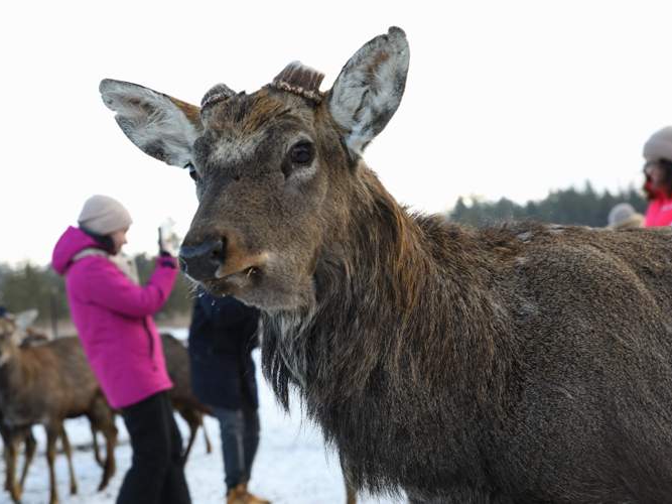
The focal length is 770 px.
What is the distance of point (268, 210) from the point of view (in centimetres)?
273

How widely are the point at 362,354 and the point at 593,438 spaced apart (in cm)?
87

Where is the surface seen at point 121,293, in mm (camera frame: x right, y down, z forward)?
(-1442, 281, 5204)

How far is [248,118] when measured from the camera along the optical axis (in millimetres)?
2891

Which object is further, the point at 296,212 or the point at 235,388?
the point at 235,388

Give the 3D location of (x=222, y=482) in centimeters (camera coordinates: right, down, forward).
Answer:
(-124, 250, 840)

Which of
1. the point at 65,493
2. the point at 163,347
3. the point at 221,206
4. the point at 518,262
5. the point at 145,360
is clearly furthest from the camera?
the point at 163,347

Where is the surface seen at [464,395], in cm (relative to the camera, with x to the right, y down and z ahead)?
(48, 53, 286)

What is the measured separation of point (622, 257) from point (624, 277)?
16 centimetres

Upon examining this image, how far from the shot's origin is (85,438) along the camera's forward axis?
41.4 feet

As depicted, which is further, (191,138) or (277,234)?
(191,138)

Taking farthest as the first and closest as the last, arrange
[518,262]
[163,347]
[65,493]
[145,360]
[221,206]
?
[163,347], [65,493], [145,360], [518,262], [221,206]

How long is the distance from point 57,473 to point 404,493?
8277 millimetres

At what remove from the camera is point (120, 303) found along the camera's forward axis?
521cm

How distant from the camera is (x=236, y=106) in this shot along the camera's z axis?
117 inches

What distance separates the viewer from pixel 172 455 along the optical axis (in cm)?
562

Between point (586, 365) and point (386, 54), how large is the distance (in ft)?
4.45

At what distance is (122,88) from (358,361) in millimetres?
1599

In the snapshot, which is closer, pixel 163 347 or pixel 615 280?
pixel 615 280

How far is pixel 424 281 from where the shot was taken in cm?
305

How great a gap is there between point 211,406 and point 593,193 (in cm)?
1802

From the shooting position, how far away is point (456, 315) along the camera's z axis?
3012mm

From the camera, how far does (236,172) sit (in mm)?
2795
